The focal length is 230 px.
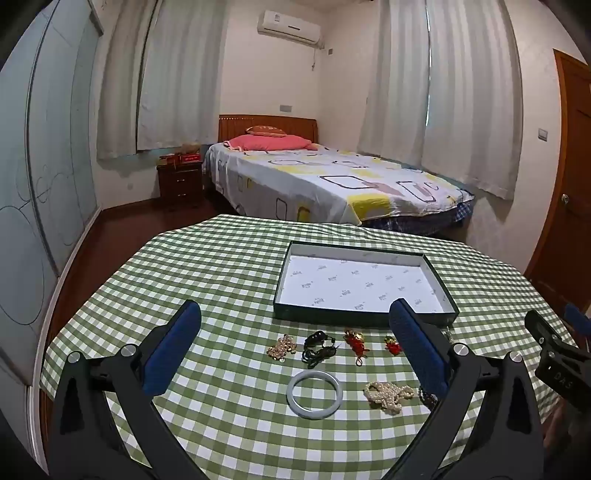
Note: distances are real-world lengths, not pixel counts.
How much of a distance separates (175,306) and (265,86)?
2.822m

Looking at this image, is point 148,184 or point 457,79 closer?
point 457,79

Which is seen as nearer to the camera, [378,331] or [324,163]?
[378,331]

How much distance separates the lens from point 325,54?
2382 millimetres

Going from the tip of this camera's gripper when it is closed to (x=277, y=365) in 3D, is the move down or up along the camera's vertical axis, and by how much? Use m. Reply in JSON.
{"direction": "down", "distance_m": 0.137}

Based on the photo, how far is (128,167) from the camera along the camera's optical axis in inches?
73.18

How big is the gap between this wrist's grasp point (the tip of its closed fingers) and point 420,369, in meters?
0.080

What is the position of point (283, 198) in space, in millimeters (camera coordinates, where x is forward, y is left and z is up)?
(1055, 56, 184)

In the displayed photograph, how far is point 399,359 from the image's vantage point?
27.8 centimetres

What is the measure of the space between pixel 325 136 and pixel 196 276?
2869mm

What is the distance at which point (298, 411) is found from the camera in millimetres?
209

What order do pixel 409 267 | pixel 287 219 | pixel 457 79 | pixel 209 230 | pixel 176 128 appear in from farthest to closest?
pixel 176 128, pixel 457 79, pixel 287 219, pixel 209 230, pixel 409 267

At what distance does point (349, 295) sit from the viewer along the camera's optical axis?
0.411m

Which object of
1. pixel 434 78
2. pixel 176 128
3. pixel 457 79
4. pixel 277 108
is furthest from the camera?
pixel 277 108

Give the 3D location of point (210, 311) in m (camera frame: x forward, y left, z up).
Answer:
(0.350, 0.143, -0.123)

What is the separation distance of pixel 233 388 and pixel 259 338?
3.71 inches

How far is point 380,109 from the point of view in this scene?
193.1 centimetres

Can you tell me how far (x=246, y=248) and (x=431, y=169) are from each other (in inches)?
72.12

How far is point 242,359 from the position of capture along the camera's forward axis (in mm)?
274

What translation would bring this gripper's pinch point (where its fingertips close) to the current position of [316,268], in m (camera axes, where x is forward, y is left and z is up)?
(0.356, -0.044, -0.031)

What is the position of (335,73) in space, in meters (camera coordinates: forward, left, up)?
(2.367, -0.513, 2.149)

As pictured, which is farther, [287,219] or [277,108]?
[277,108]

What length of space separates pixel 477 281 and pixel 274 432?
57.9 centimetres

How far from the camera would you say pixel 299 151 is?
6.954 ft

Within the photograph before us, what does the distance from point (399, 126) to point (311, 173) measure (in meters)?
1.365

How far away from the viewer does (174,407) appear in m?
0.188

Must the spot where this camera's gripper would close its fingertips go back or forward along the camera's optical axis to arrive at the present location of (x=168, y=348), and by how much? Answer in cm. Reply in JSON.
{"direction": "back", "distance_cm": 5.6}
